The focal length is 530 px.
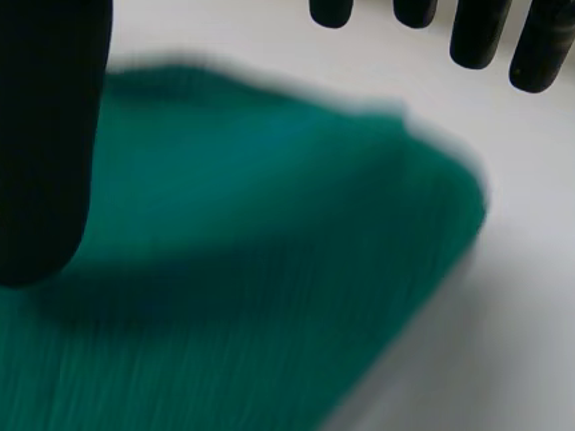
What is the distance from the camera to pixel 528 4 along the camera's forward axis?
0.610 m

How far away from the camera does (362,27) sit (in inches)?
25.46

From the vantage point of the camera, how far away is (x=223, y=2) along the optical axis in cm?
65.5

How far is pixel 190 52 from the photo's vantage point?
0.452 meters

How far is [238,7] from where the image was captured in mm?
643
